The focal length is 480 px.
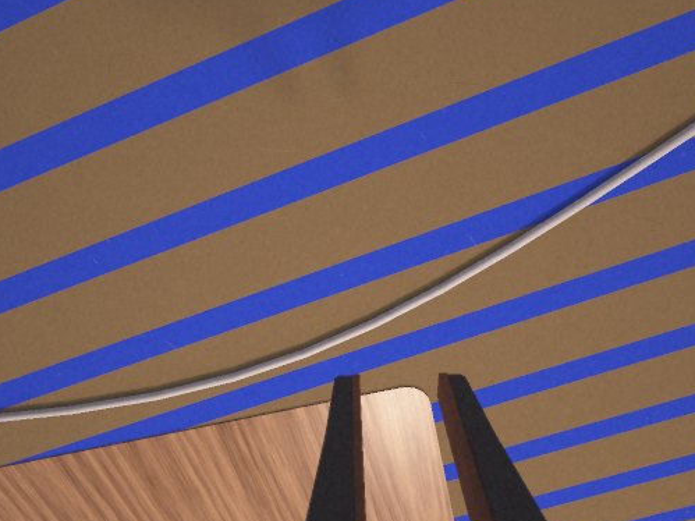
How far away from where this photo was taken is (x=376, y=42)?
0.178 meters

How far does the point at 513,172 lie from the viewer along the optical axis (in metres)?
0.200

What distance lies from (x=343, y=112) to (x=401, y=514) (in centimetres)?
24.1

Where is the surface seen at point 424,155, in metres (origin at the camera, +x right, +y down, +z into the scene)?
(0.031, -0.043, 0.196)

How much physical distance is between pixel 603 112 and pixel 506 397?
147mm

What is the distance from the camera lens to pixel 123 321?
226mm

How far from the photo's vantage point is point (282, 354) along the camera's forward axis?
0.779 ft

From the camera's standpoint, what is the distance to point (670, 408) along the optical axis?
0.854ft

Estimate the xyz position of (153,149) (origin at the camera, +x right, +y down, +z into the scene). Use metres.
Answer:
(-0.077, -0.044, 0.192)

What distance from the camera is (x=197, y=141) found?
0.628 ft

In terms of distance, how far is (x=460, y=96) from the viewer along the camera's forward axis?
187 mm

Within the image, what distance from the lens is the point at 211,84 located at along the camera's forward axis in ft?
0.599

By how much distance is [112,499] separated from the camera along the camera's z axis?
0.278 meters

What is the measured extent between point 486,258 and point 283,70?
11.6 centimetres

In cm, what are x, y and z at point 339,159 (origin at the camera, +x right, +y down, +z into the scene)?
(-0.3, -4.1, 19.6)
